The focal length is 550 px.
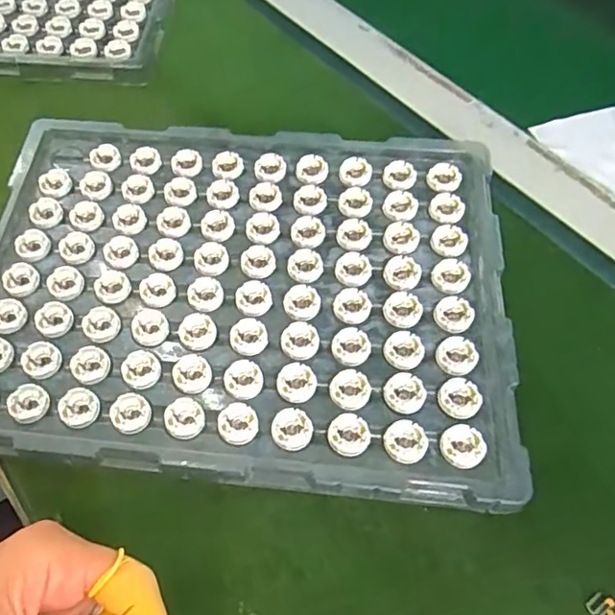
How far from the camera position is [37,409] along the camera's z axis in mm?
311

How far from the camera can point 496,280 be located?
1.199 feet

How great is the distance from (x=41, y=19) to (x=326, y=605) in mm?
521

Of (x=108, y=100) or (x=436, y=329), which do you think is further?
(x=108, y=100)

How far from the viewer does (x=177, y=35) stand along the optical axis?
48.2cm

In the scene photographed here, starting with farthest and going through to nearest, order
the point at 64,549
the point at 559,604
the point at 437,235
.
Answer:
1. the point at 437,235
2. the point at 559,604
3. the point at 64,549

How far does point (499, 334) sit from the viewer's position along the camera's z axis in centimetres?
34.6

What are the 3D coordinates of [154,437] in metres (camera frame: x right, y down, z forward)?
(-0.088, 0.075, 0.310)

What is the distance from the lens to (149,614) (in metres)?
0.21

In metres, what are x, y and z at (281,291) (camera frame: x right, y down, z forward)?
(-0.018, -0.010, 0.360)

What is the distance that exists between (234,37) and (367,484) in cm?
39.6

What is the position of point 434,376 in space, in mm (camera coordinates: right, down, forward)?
(74, 41, 340)

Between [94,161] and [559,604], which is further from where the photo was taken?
[94,161]

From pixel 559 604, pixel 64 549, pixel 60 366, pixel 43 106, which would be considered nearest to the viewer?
pixel 64 549

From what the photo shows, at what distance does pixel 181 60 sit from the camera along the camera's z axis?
46.8 cm

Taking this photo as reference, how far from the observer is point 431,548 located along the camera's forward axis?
297mm

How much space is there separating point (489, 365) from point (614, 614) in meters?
0.14

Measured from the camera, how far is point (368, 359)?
0.34 meters

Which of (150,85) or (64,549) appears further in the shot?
(150,85)

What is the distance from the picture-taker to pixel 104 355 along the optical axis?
32.7 centimetres

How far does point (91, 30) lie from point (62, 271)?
256 mm

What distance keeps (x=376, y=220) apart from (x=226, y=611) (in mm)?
261

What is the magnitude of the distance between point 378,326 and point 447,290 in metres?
0.05
